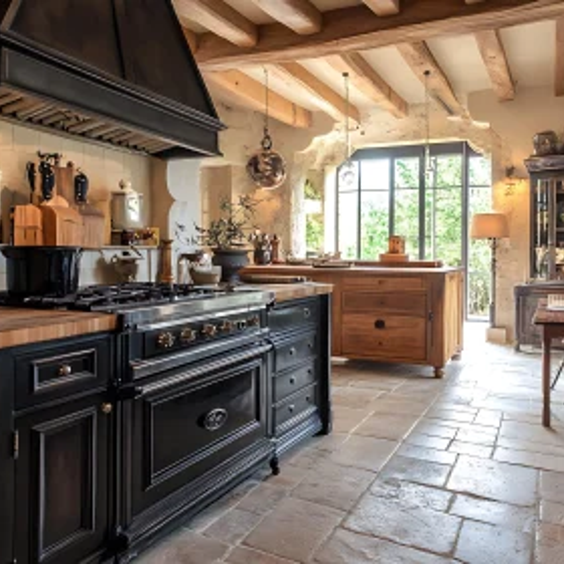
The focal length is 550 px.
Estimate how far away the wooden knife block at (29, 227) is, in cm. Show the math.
Edge pixels: (27, 204), (27, 245)
Actual size ~ 16.9 cm
Size in pixels = 245 - 204 = 41 px
Depth = focal length * actual size / size in pixels = 550 * 16.9 / 41 = 226.7 cm
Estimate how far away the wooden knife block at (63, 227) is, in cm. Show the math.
Edge pixels: (61, 204), (61, 245)
Actual size ~ 17.4 cm
Size in pixels = 245 - 204 = 41 px
Depth = focal length * actual size / size in pixels = 550 * 17.4 / 41 = 233.4 cm
